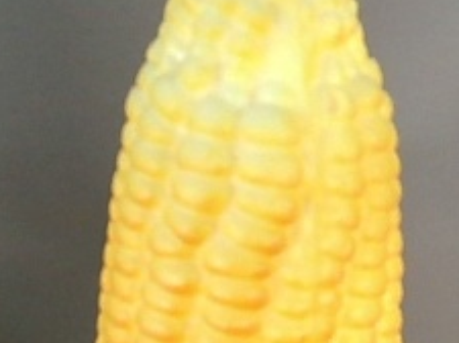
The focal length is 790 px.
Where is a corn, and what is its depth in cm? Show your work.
Location: (251, 282)
Endpoints: (109, 228), (398, 228)
Span in pixels = 398 - 109 = 289 px
Real span: about 3.9 cm
Depth = focal length * real span / span in pixels = 790 * 3.9 / 289 = 10.7 cm
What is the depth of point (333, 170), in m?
0.097
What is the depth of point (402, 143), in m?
0.273
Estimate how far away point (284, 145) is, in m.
0.094
